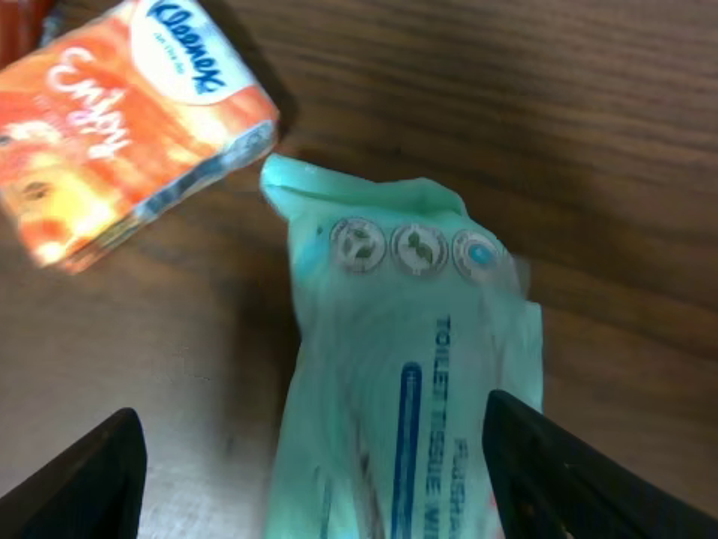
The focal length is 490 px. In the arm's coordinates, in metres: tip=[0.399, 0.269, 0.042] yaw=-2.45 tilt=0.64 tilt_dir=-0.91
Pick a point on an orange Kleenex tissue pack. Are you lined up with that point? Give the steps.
Orange Kleenex tissue pack: pixel (130, 113)
Spot straight below the gripper: (298, 436)
Error right in the picture: about -0.044 m
Error up in the picture: about 0.080 m
Picture right, in the arm's axes = (cos(yaw), sin(yaw)) = (cos(-2.45), sin(-2.45)) = (-0.770, -0.638)
Picture up, in the arm's axes = (-sin(yaw), cos(yaw)) = (0.638, -0.770)
Move = error right * picture right + error up * picture up = -0.044 * (-0.770, -0.638) + 0.080 * (0.638, -0.770) = (0.085, -0.034) m
New position = tip + move = (0.399, 0.269) + (0.085, -0.034) = (0.484, 0.235) m
Distance to move = sqrt(0.085^2 + (-0.034)^2) = 0.092 m
Lined up (within 0.02 m)? 0.092 >= 0.02, so no
